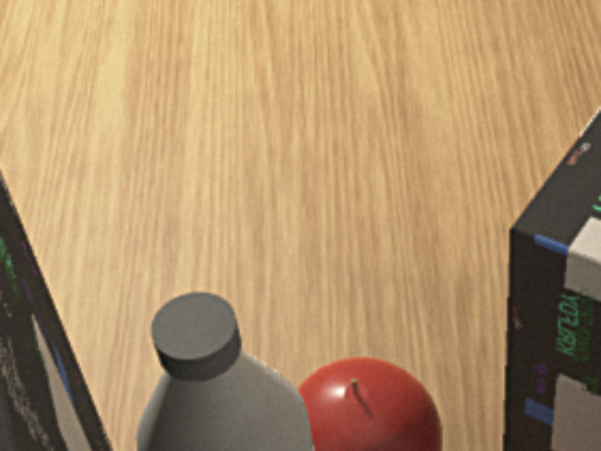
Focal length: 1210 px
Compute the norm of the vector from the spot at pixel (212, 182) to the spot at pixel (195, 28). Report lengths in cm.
Roughly 16.4 cm
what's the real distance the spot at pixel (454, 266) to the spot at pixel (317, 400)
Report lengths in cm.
Roughly 17.3 cm
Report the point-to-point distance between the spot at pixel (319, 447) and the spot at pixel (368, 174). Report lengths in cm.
Roughly 25.4 cm
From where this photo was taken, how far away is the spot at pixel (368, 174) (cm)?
Roughly 76.4 cm
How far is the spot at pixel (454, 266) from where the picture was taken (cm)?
Roughly 70.3 cm
